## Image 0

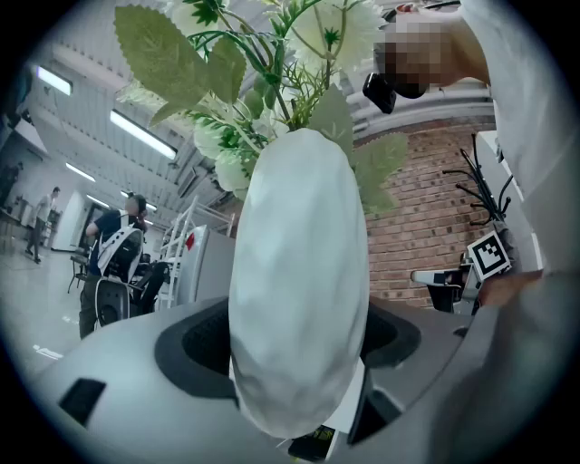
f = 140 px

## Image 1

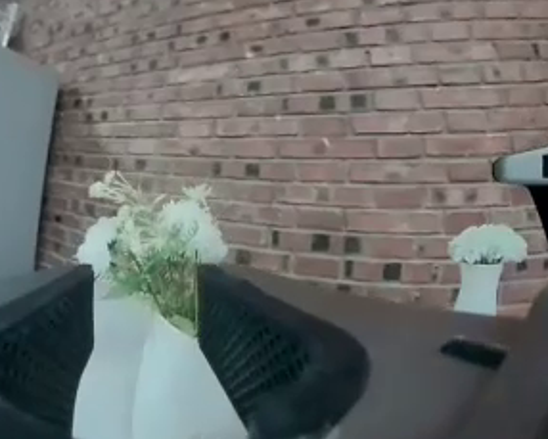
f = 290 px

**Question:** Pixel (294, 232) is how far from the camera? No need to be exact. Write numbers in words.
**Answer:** seventy-nine centimetres

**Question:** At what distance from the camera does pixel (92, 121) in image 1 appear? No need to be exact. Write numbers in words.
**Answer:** eighty-five centimetres

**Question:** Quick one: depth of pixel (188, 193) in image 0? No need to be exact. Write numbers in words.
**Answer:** two hundred thirty-eight centimetres

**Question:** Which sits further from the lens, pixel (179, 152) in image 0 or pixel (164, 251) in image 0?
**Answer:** pixel (164, 251) in image 0

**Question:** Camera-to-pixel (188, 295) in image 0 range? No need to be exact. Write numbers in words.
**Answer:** eighty-six centimetres

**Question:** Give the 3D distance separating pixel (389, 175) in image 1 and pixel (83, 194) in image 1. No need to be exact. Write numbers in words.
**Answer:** ninety-four centimetres

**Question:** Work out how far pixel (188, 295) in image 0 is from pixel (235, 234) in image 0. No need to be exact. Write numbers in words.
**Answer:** one hundred five centimetres

